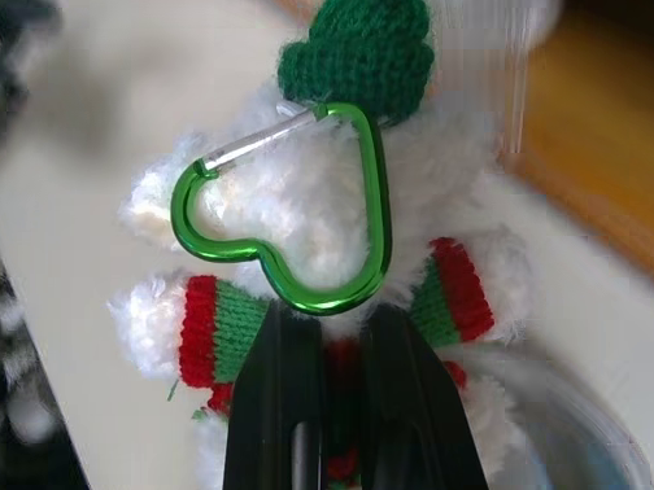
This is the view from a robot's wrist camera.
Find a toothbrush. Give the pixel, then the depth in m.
I don't see any toothbrush in this image.
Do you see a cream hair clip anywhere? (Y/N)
N
